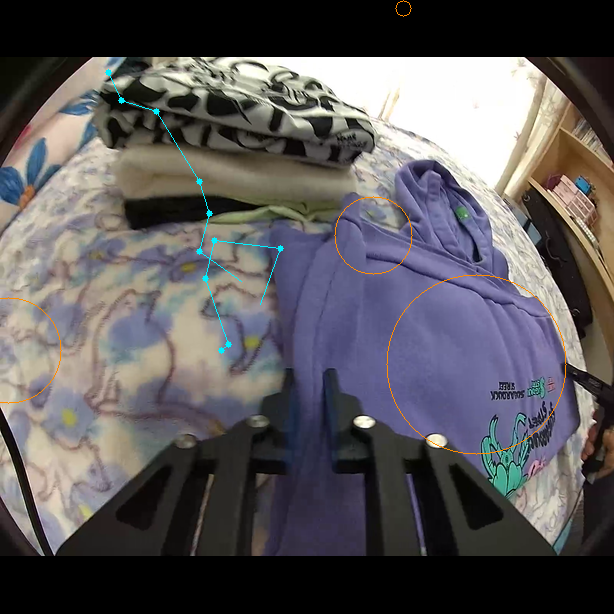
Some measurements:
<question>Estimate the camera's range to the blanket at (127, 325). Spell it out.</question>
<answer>one hundred thirty-eight millimetres</answer>
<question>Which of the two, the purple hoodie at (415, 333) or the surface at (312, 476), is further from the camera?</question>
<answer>the purple hoodie at (415, 333)</answer>
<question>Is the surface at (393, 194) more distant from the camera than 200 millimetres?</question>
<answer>yes</answer>
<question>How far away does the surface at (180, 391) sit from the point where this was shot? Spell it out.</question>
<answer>one hundred twenty-eight millimetres</answer>
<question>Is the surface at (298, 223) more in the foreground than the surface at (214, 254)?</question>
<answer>no</answer>
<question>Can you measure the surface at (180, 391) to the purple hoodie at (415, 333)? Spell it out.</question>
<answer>one hundred sixty-five millimetres</answer>
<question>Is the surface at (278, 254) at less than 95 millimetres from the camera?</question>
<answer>no</answer>
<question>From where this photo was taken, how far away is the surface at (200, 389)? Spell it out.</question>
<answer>one hundred thirty-three millimetres</answer>
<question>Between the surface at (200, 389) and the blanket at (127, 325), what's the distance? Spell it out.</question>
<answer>seventy-six millimetres</answer>
